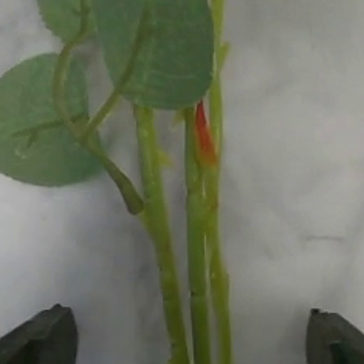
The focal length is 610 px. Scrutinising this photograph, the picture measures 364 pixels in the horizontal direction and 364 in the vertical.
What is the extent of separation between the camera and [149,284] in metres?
0.153

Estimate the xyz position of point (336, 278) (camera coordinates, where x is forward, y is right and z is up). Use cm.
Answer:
(15.1, 4.0, -2.4)

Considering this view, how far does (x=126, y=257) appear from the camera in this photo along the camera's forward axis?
6.00 inches

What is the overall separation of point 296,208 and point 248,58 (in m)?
0.038

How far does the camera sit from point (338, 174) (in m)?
0.150

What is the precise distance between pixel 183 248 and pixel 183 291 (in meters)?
0.011

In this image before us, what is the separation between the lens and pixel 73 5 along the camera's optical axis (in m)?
0.135

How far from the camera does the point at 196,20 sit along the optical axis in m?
0.107

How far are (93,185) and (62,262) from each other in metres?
0.021

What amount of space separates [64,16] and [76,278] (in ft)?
0.203

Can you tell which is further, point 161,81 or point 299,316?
point 299,316

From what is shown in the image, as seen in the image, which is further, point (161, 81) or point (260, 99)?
point (260, 99)

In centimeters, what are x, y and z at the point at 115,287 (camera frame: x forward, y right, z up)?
(15.3, -1.7, -2.7)

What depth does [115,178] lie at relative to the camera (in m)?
0.151

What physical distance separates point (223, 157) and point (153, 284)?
3.6 centimetres

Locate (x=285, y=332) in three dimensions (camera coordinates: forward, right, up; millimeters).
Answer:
(152, 27, -39)

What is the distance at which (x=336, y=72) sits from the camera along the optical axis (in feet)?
0.489

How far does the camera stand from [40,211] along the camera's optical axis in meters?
0.153

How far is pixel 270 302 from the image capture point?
152 millimetres

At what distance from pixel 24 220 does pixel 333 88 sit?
0.083 metres

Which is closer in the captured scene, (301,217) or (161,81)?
(161,81)
